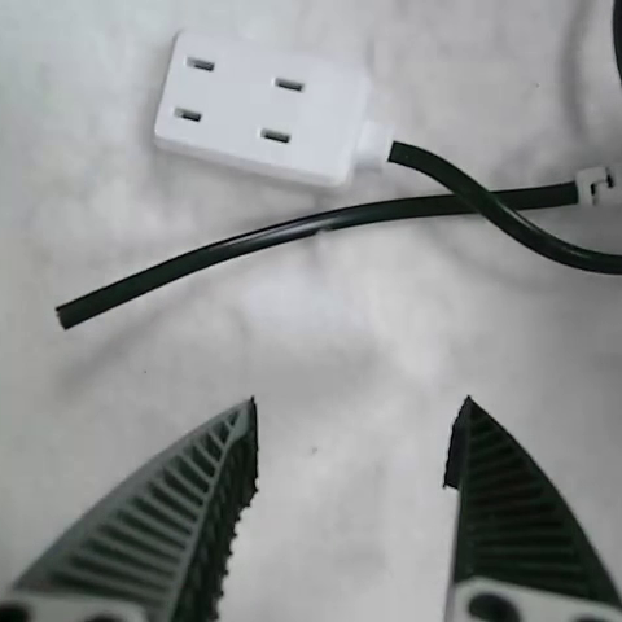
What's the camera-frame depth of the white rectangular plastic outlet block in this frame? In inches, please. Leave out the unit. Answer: 5.3
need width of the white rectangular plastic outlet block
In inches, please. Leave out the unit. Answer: 1.1
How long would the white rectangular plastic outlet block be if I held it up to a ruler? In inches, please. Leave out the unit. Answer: 1.9
